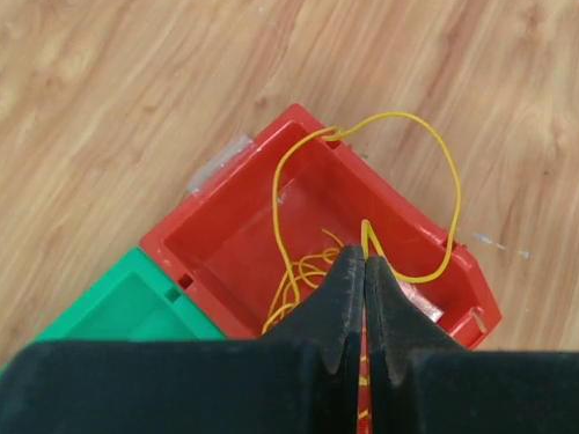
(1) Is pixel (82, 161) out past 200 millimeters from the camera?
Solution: yes
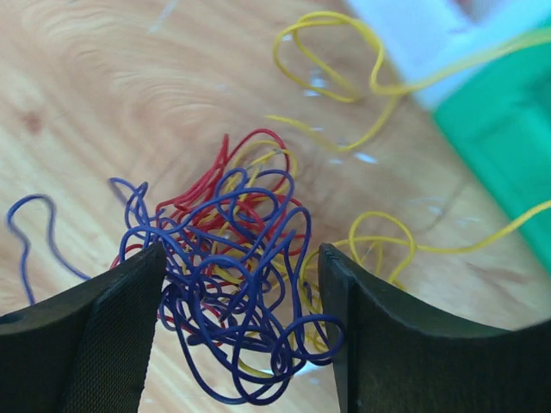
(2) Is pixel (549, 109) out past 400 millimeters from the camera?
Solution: no
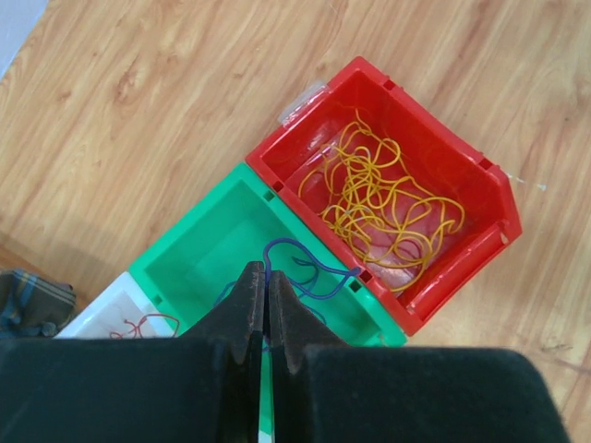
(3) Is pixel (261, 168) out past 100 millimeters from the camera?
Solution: yes
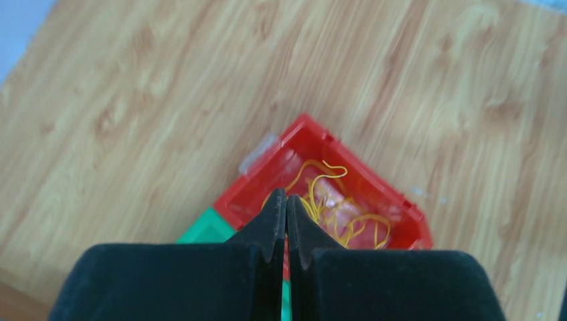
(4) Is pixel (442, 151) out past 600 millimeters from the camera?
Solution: no
